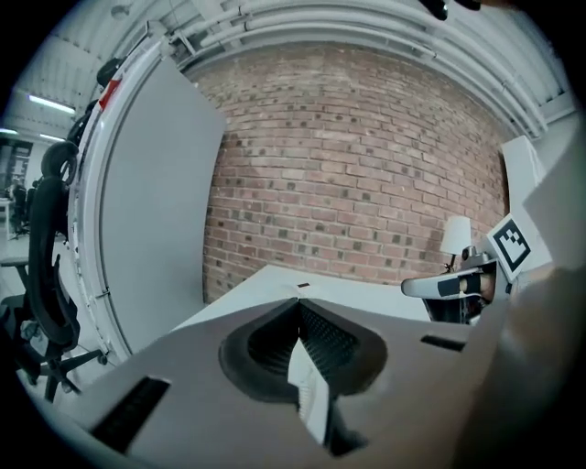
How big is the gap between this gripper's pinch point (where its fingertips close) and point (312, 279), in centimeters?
49.4

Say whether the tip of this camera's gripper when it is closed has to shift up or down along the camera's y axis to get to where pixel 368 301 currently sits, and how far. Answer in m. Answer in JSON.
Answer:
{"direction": "down", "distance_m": 0.198}

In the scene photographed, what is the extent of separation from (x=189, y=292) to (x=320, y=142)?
100.3 cm

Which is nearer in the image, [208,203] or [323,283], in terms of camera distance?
[323,283]

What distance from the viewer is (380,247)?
0.590 m

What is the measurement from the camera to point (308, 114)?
1.996 ft

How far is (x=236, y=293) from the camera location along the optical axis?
0.374 m

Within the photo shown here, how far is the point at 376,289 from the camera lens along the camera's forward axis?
529mm

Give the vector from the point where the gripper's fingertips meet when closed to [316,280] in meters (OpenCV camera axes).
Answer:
(0.085, 0.157, 0.459)

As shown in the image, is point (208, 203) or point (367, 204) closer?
point (367, 204)

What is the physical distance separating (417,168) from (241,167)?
933 mm

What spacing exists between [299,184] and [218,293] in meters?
0.779

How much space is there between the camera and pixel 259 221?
675mm

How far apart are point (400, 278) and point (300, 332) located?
0.727 m

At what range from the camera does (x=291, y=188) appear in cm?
64.4

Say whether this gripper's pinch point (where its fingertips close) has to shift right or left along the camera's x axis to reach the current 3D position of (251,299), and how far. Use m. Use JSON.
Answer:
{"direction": "left", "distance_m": 0.133}

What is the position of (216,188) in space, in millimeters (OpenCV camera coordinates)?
(-443, -247, 708)

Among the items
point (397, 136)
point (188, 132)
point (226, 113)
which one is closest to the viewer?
point (188, 132)

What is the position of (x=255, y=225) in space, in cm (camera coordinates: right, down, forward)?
(-19.9, -2.9, 68.0)

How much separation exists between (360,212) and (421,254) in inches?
15.74

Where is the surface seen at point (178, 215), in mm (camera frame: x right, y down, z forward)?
(-489, -67, 480)

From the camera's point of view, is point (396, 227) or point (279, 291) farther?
point (396, 227)

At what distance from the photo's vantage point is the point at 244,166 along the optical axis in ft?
2.219

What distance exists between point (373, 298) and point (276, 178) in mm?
674

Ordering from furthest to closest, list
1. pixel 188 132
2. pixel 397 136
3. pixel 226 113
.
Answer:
pixel 226 113 > pixel 397 136 > pixel 188 132

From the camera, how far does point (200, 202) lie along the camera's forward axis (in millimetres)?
596

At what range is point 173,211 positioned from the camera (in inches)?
17.84
